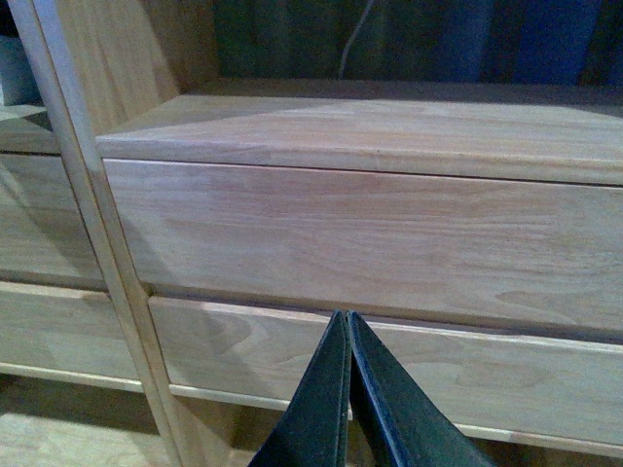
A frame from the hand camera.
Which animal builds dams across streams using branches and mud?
Beavers build dams across streams with branches and mud.
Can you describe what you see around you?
I'm facing a pale wooden unit with a flat shelf surface and wide horizontal panels below it. An upright wooden divider stands on the left, and the area behind the shelf is dark blue. A dark, pointed shape, probably part of my gripper, reaches in from the bottom of the view.
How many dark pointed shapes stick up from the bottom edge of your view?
Just one.
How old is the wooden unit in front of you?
I can't tell its age just from looking at it.
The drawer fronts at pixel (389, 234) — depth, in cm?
32.6
